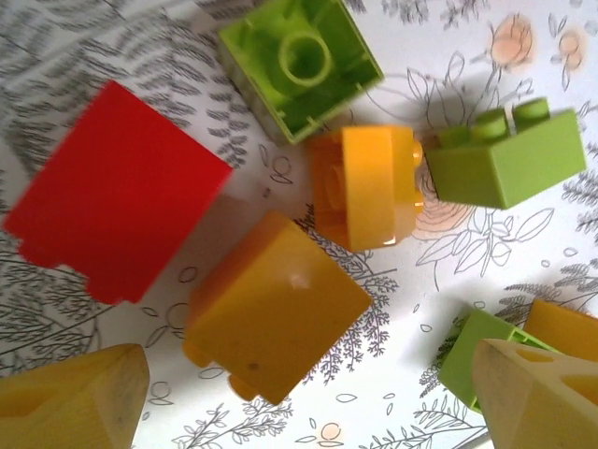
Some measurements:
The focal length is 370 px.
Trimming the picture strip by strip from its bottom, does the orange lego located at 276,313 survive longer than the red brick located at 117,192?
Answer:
no
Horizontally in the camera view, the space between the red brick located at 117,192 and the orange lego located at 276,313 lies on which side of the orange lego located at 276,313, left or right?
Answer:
left
